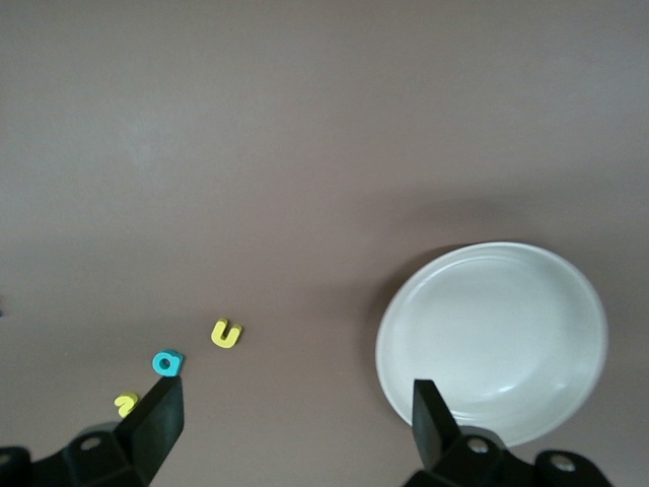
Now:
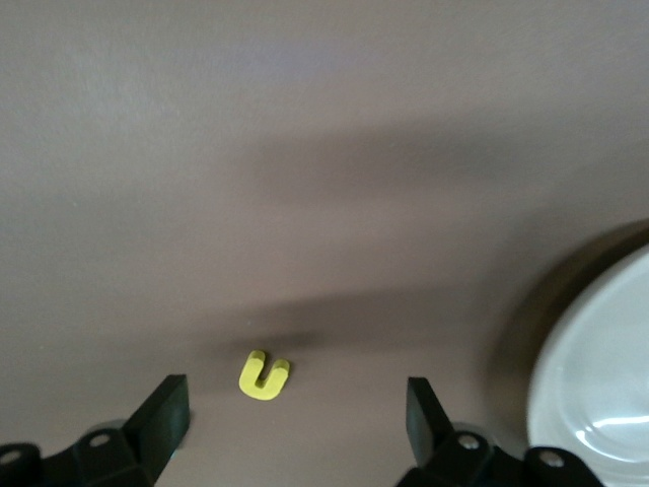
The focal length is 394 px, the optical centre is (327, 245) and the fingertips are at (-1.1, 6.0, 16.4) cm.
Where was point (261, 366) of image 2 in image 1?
[224, 326]
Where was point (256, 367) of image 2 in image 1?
[221, 327]
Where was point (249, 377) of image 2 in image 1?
[217, 333]
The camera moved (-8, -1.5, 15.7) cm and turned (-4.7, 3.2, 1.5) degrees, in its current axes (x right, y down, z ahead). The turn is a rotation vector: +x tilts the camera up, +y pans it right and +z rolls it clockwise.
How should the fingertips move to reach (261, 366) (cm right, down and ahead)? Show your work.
In image 1: (224, 326)
Lens distortion: small
Corrected for the turn = (224, 326) rotated by (4.7, -3.2, -1.5) degrees = (203, 297)
Disparity in y = 297 - 366 = -69 px
Pixels from centre = 297 - 245 = 52 px
Depth = (focal length * move down - pixels from centre * move ahead) / disparity = (394 * (-1.5) - 52 * 15.7) / (-69) = (-591 - 816.4) / (-69) = -1407.4 / (-69) = 20.4 cm
Right of the camera = (x - centre x) * depth / focal length = (261 - 327) * 20.4 / 394 = -3.4 cm
Down from the camera = (y - centre y) * depth / focal length = (366 - 245) * 20.4 / 394 = 6.3 cm
Offset = (right, down, depth) - fingertips = (-3.4, 6.3, 20.4) - (-1.1, 6.0, 16.4) = (-2.3, 0.3, 4.0) cm
Between the fingers? no
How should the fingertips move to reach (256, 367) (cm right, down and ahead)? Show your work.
In image 1: (221, 327)
Lens distortion: small
Corrected for the turn = (221, 327) rotated by (4.7, -3.2, -1.5) degrees = (200, 298)
Disparity in y = 298 - 367 = -69 px
Pixels from centre = 298 - 245 = 53 px
Depth = (focal length * move down - pixels from centre * move ahead) / disparity = (394 * (-1.5) - 53 * 15.7) / (-69) = (-591 - 832.1) / (-69) = -1423.1 / (-69) = 20.6 cm
Right of the camera = (x - centre x) * depth / focal length = (256 - 327) * 20.6 / 394 = -3.7 cm
Down from the camera = (y - centre y) * depth / focal length = (367 - 245) * 20.6 / 394 = 6.4 cm
Offset = (right, down, depth) - fingertips = (-3.7, 6.4, 20.6) - (-1.1, 6.0, 16.4) = (-2.6, 0.4, 4.2) cm
Between the fingers? no
